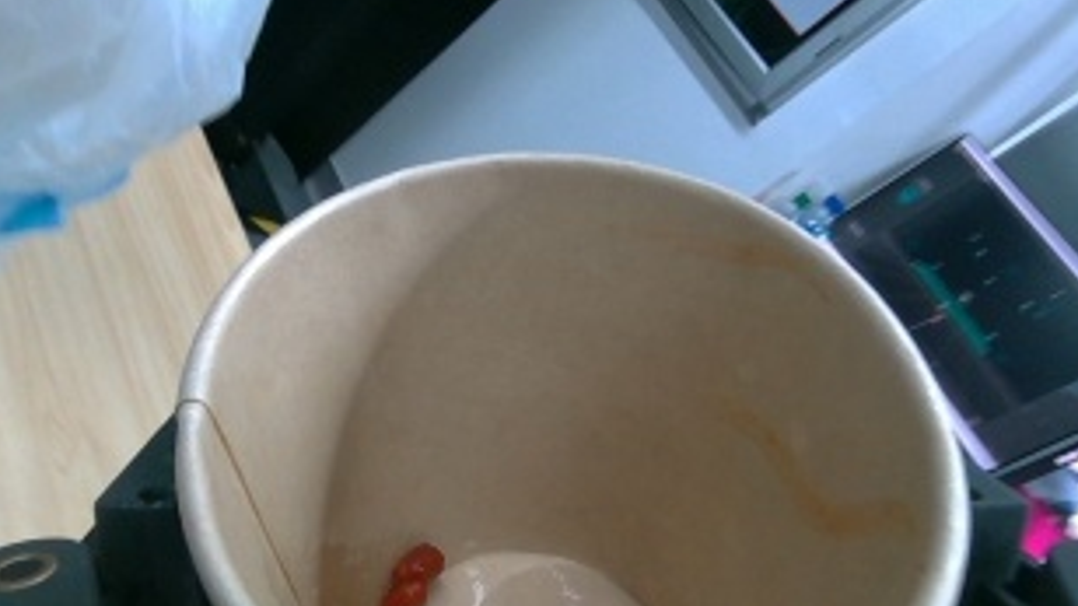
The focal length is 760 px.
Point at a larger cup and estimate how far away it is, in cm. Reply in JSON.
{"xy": [544, 369], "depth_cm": 12.5}
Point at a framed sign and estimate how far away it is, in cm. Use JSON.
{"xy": [775, 5], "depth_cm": 130.5}
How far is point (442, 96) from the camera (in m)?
1.665
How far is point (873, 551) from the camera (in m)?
0.077
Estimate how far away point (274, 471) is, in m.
0.091
